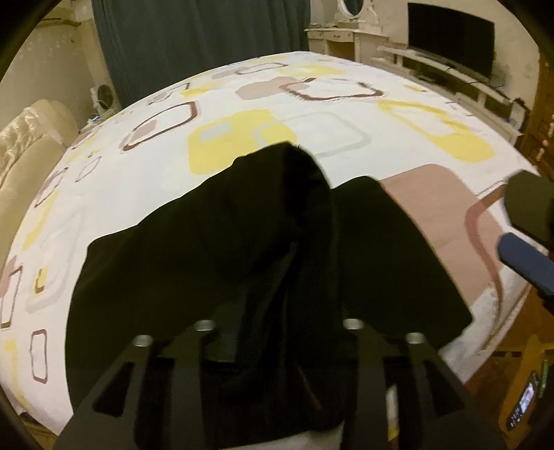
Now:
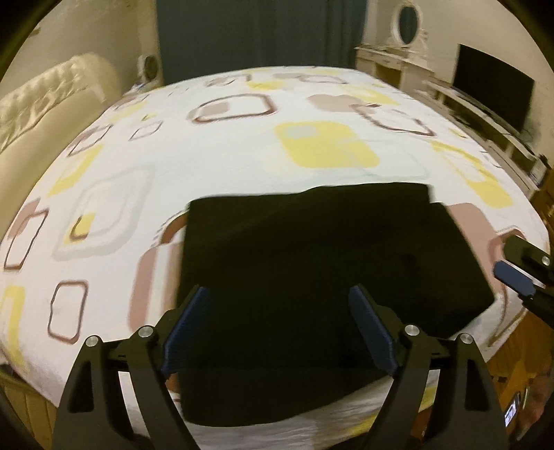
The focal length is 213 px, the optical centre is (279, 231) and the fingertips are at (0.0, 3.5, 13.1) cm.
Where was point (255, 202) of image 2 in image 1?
[115, 237]
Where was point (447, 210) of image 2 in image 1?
[381, 185]
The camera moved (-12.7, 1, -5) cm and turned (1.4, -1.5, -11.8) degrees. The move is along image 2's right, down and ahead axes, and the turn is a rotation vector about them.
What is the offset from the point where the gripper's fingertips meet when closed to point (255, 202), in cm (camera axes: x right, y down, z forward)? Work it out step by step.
In image 1: (115, 237)
Lens distortion: too large to triangulate
Depth ≈ 22.5 cm
Right of the camera = (x − centre x) × depth / focal length = (255 − 279) × 22.5 / 213 = -2.5 cm
Down from the camera = (y − centre y) × depth / focal length = (202 − 231) × 22.5 / 213 = -3.1 cm
Offset = (right, down, depth) − fingertips = (-2.5, -3.1, 22.5) − (0.0, 3.5, 13.1) = (-2.5, -6.6, 9.4) cm
Would closing now pinch that exact spot? no
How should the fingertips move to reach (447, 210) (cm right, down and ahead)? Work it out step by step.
In image 1: (381, 185)
Lens distortion: too large to triangulate
Depth ≈ 22.3 cm
Right of the camera ≈ 23.1 cm
Down from the camera ≈ -2.8 cm
Offset = (right, down, depth) − fingertips = (23.1, -2.8, 22.3) − (0.0, 3.5, 13.1) = (23.1, -6.3, 9.2) cm
Would closing now pinch that exact spot? no
